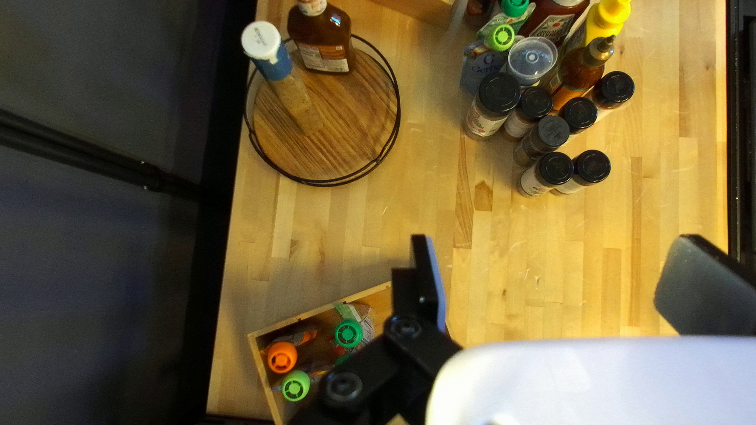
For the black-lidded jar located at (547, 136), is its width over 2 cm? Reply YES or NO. YES
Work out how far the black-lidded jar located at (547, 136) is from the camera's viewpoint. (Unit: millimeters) Around 539 mm
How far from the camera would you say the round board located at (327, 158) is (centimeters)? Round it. Around 64 cm
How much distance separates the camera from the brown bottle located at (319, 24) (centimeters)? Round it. Around 52 cm
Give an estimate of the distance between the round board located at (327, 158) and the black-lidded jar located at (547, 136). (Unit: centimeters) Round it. Around 32 cm
